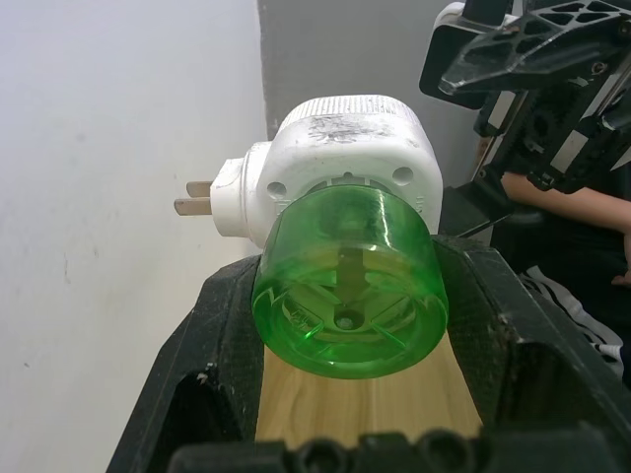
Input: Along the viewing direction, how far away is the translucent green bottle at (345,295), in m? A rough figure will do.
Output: 0.08 m
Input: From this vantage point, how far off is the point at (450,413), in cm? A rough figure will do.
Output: 33 cm
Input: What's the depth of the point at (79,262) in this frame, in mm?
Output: 239 mm
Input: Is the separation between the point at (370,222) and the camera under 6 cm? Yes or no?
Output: No
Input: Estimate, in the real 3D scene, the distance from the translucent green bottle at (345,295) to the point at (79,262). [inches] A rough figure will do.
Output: 9 in
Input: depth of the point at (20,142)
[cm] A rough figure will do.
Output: 20 cm
